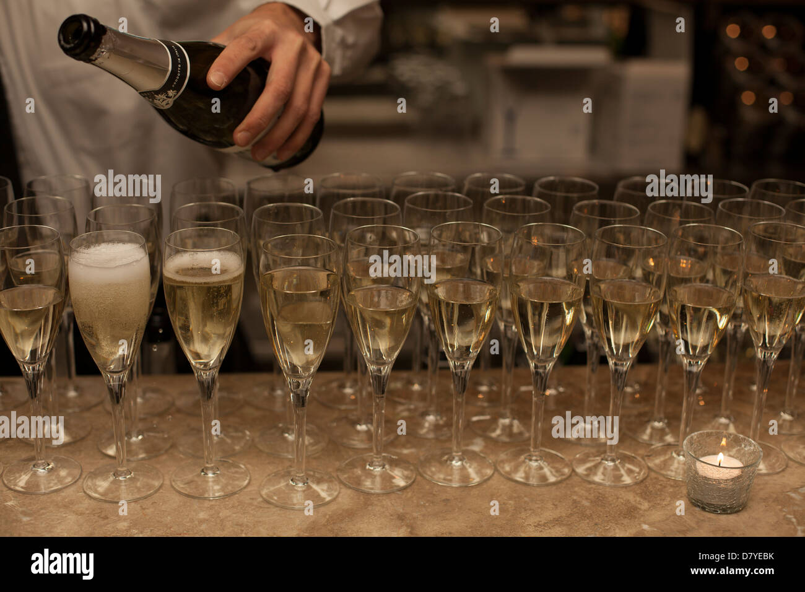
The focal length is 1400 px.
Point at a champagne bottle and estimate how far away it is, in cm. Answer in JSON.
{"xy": [177, 82], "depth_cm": 121.7}
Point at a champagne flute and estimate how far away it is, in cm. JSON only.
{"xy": [298, 348], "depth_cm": 105.0}
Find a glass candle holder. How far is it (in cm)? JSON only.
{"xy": [721, 469], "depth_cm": 107.1}
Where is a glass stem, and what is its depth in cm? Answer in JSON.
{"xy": [118, 420], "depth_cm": 110.2}
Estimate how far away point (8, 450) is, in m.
1.153
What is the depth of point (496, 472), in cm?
113.3
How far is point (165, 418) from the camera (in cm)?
121.8
